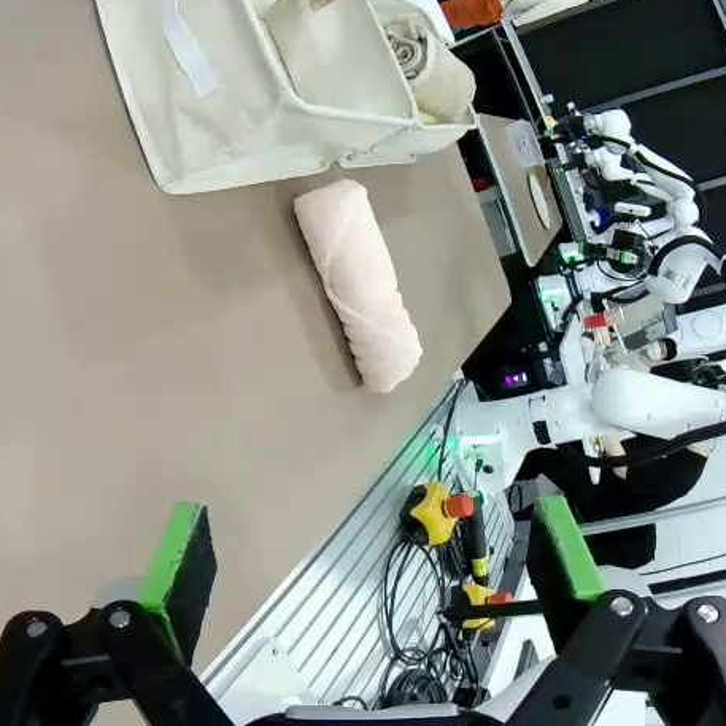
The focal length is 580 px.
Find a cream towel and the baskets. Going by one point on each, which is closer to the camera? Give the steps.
Cream towel: at (358, 286), depth ~ 55.7 cm
Baskets: at (224, 75), depth ~ 36.7 cm
Depths: 36.7 < 55.7
Answer: baskets
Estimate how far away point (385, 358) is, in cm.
57.0
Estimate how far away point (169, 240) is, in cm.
41.9
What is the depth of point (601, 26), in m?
3.324
